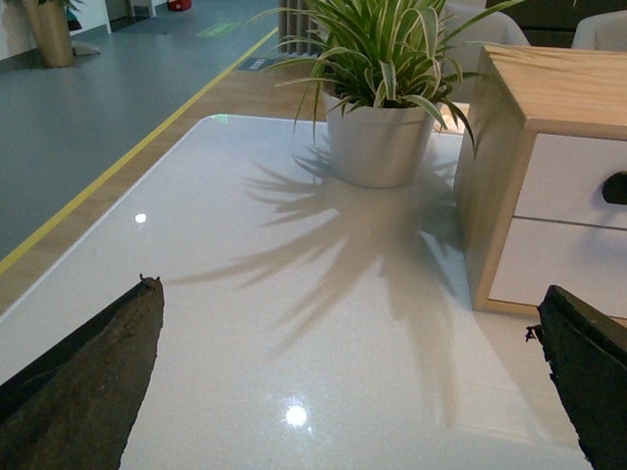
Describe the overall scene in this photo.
A glossy white table holds a leafy potted plant and a small wooden cabinet with white fronts, and the plant casts a spiky shadow across the surface. Two dark, worn gripper fingers reach in from the lower corners. Behind the table is a grey-blue floor with a yellow line, and another planter stands farther back.

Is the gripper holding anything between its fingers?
No, it's empty.

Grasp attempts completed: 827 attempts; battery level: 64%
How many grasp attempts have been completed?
827 grasp attempts have been completed.

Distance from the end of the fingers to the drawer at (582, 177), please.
34.7 cm

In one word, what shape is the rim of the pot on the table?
Round

